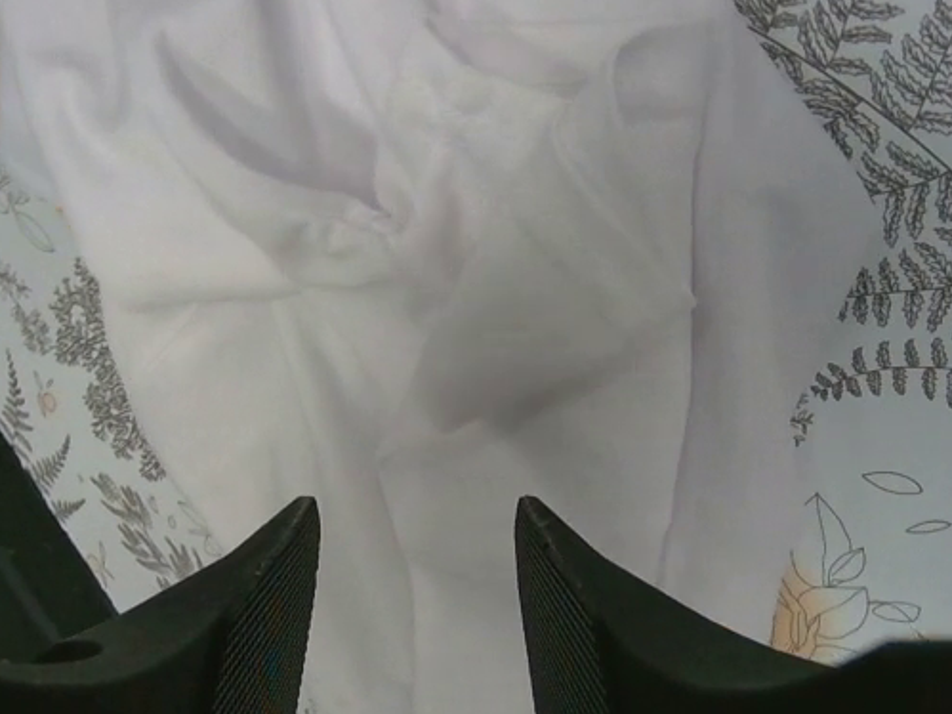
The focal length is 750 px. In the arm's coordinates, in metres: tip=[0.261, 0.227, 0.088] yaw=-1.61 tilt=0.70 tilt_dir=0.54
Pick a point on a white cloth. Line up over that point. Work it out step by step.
White cloth: pixel (407, 209)
Spot straight below the gripper: (522, 420)
Gap right in the image: about -0.018 m
Gap up in the image: about 0.057 m
Image right, in the arm's axes = (cos(yaw), sin(yaw)) = (cos(-1.61), sin(-1.61)) = (-0.039, -0.999)
Image up, in the arm's axes = (-sin(yaw), cos(yaw)) = (0.999, -0.039)
Move = gap right * image right + gap up * image up = -0.018 * (-0.039, -0.999) + 0.057 * (0.999, -0.039) = (0.058, 0.016) m
Target = tip + move = (0.261, 0.227) + (0.058, 0.016) = (0.319, 0.243) m
Length of the move = sqrt(0.058^2 + 0.016^2) = 0.060 m
Lined up already (within 0.02 m)? 0.060 >= 0.02, so no
